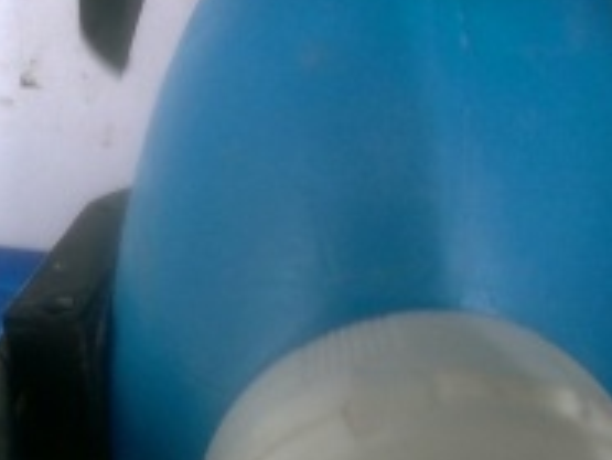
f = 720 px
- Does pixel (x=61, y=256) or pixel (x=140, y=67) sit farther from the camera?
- pixel (x=140, y=67)
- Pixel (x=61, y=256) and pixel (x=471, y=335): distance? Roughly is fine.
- 5 cm
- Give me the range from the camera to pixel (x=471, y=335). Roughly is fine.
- 6 cm
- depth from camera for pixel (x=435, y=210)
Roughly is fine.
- 7 cm
